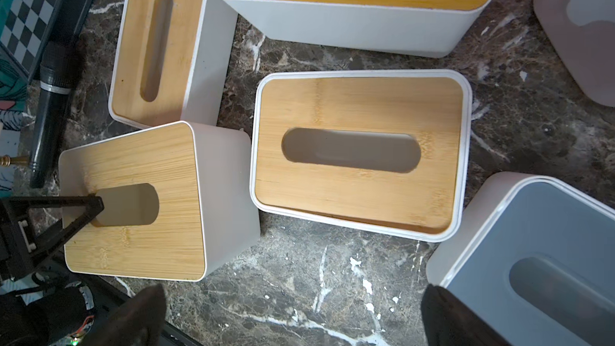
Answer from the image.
<question>Side offset from my fingertips to the grey-lid box at 566,274?</question>
<answer>Close to 18.3 centimetres to the right.</answer>
<question>Along the gripper's forward direction, how far do the fingertips have left to the grey-lid box at 566,274?</question>
<answer>Roughly 5.9 centimetres.</answer>
